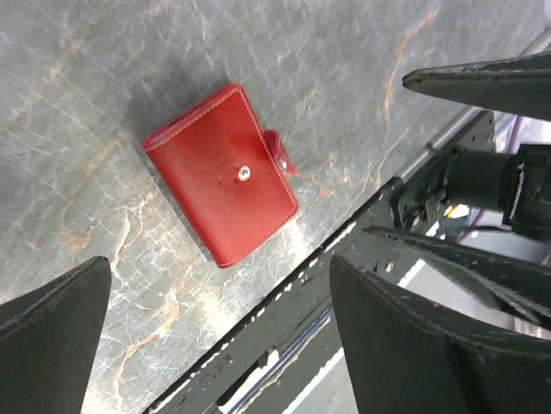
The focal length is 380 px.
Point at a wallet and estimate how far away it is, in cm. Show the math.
Pixel: (221, 160)
Endpoints: (181, 207), (281, 142)
Apparent size = √((281 − 181)² + (207 − 142)²) = 119 px
Actual size ≈ 8.2 cm
Depth = focal length × actual size ÷ apparent size = 380 × 8.2 ÷ 119 = 26.2 cm
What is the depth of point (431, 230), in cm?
44.0
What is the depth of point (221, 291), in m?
0.293
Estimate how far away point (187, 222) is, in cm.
26.3
